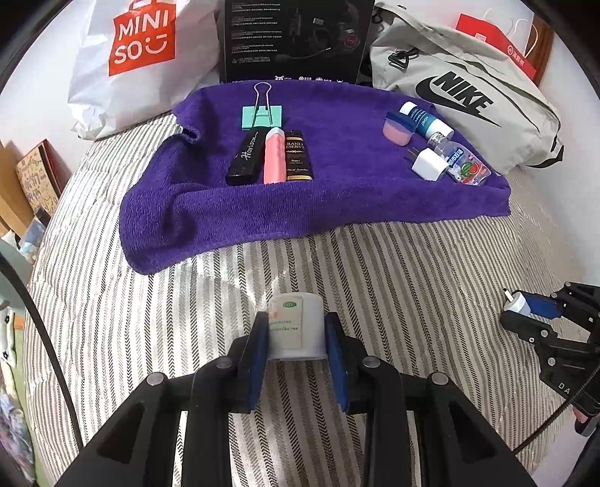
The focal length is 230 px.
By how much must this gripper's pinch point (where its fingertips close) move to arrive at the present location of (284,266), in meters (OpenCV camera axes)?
(-0.007, -0.030, 0.013)

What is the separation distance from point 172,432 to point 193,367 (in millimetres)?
59

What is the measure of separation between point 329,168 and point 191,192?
118mm

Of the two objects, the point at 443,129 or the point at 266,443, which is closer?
the point at 266,443

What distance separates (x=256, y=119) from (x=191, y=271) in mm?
169

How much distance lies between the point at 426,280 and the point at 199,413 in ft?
0.518

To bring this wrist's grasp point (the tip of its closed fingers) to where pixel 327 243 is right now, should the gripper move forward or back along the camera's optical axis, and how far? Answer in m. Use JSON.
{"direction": "forward", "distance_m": 0.024}

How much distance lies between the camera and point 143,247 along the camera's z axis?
0.374 ft

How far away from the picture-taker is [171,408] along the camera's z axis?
0.060 m

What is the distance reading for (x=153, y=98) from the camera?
19.6cm

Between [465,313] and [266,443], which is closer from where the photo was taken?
[266,443]

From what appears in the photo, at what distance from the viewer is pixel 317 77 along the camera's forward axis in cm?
27.6

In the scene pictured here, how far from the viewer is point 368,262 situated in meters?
0.150

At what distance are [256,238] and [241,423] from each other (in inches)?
4.46

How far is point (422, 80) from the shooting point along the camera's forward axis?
0.230m

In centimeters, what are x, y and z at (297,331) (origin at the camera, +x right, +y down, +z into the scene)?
(0.0, 3.2, 10.1)

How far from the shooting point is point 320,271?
144mm

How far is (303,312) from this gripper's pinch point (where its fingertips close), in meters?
0.028

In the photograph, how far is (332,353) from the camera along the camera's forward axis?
91 millimetres

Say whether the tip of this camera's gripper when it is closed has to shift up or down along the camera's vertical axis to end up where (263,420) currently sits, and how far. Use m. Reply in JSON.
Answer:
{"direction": "down", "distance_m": 0.050}

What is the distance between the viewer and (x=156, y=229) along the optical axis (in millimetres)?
112

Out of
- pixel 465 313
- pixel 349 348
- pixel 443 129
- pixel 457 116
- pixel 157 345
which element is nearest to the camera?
pixel 349 348

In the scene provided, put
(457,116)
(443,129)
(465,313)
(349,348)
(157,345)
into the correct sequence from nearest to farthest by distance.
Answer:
(349,348) < (157,345) < (465,313) < (443,129) < (457,116)

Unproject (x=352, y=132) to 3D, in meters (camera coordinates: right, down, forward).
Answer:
(0.063, -0.144, 0.224)

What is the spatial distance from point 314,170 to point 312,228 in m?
0.063

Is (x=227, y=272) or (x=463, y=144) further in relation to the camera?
(x=463, y=144)

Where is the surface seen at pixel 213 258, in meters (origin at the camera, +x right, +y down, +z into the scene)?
(-0.053, -0.001, 0.143)
